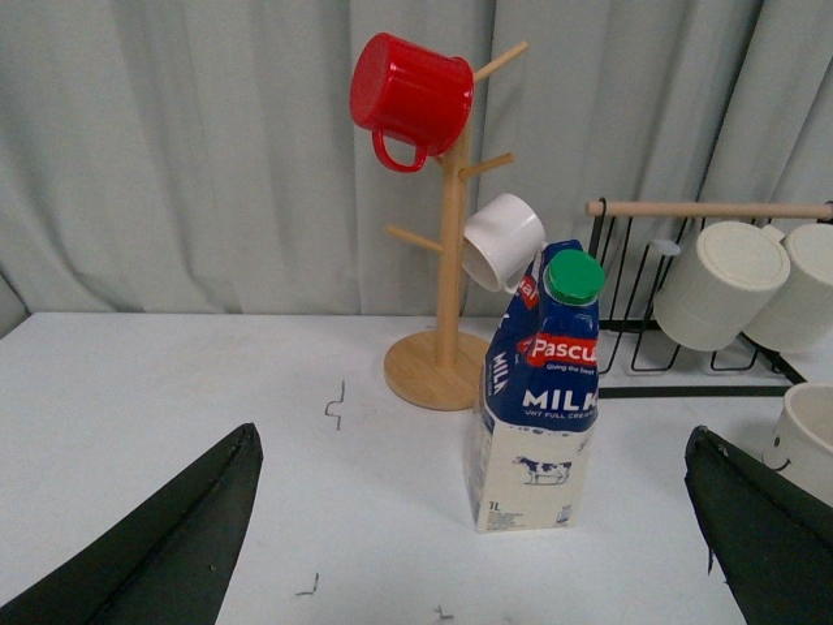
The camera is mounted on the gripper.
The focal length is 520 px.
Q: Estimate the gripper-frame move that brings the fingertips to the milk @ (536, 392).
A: Right by 0.062 metres, down by 0.121 metres and forward by 0.167 metres.
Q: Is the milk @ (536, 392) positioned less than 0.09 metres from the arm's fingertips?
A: Nope.
